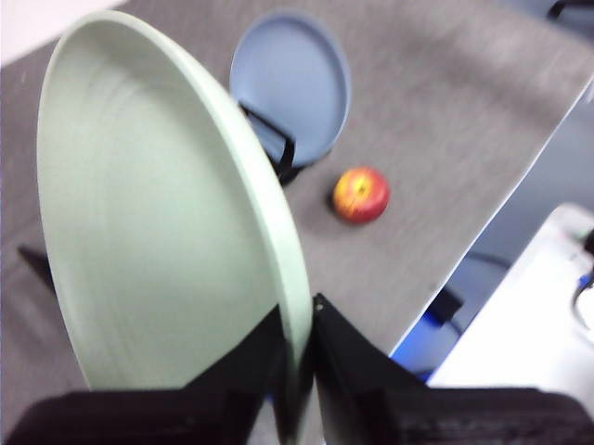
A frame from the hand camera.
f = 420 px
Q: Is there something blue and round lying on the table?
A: Yes, there is.
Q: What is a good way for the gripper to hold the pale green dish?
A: Grip the rim firmly but gently.
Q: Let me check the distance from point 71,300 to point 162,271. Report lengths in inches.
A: Just about 2.8 inches.
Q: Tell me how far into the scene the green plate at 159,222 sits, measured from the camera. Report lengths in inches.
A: I'd say 7.3 inches.
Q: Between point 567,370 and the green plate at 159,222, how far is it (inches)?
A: The distance is about 19.9 inches.
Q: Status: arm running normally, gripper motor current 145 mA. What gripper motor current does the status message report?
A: The gripper motor current is 145 mA.
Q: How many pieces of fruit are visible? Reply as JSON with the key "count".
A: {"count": 1}
